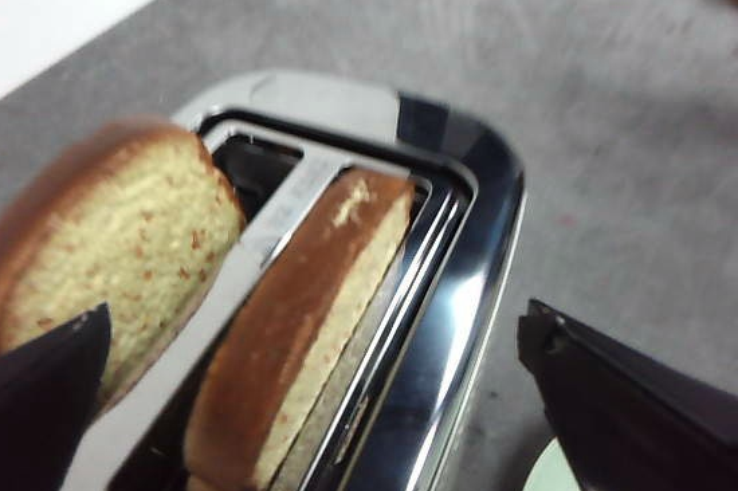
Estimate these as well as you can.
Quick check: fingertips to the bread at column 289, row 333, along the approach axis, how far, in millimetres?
Around 5 millimetres forward.
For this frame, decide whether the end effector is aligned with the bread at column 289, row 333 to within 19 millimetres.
Yep
